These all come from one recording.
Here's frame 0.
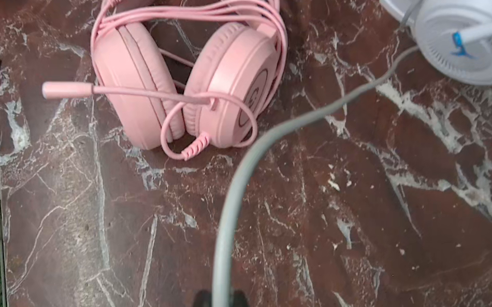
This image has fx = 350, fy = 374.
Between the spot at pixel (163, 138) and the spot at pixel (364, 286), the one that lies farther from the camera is the spot at pixel (364, 286).
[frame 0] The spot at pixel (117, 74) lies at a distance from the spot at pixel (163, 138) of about 0.059 m.
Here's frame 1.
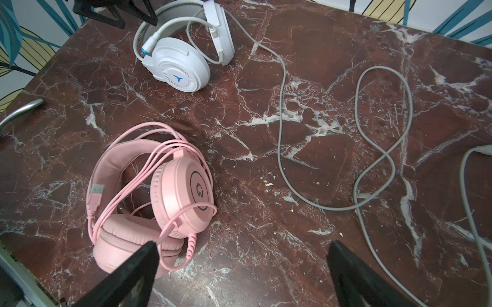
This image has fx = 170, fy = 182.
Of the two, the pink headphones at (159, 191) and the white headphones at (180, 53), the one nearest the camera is the pink headphones.
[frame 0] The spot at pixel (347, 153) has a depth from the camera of 0.354 m.
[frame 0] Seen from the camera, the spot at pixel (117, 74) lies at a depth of 0.251 m.
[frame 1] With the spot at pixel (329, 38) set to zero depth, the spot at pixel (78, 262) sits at -0.075 m.
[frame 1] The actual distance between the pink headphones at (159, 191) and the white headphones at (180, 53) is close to 0.205 m.
